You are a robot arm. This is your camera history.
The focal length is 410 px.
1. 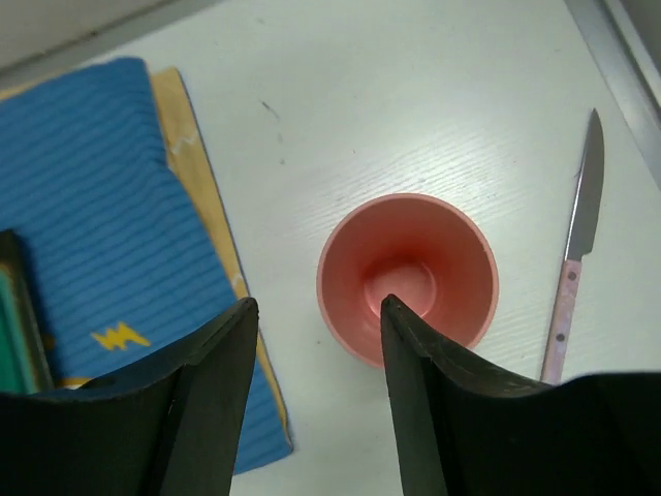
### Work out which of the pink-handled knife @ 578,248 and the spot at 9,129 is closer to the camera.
pink-handled knife @ 578,248

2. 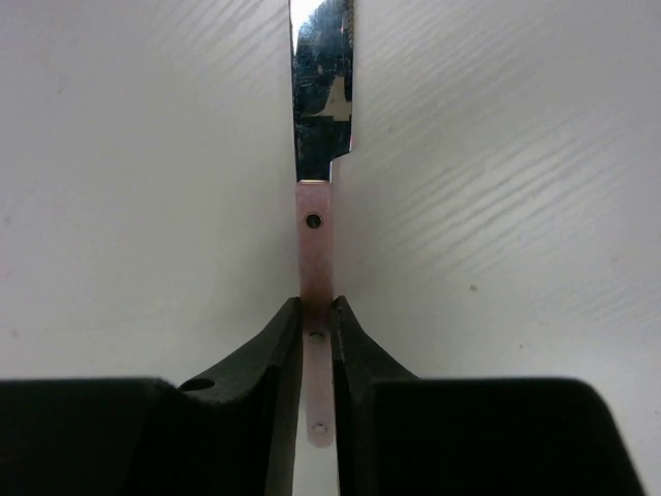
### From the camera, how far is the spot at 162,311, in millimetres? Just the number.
170

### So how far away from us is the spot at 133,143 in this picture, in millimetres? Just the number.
139

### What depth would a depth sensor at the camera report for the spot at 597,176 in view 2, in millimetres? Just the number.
138

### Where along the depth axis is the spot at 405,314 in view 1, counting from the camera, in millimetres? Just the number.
120

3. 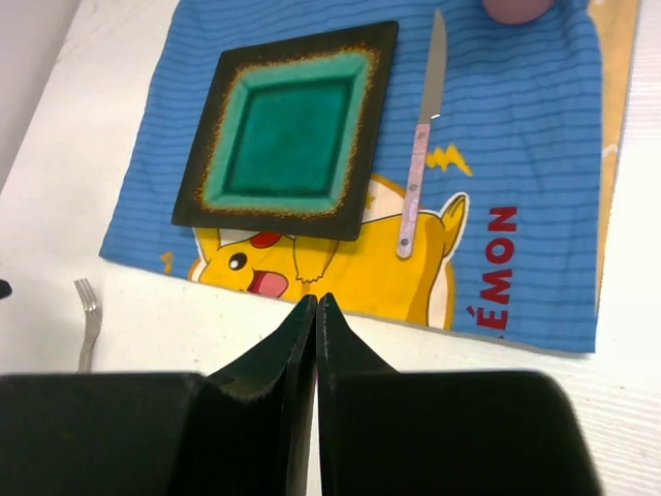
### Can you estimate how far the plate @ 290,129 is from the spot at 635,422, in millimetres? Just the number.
346

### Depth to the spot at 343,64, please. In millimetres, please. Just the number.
381

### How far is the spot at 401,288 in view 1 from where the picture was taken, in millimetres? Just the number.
320

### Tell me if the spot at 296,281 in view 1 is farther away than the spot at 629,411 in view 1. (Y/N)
Y.

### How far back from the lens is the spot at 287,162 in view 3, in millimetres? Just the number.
384

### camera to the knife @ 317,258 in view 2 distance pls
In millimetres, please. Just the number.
142

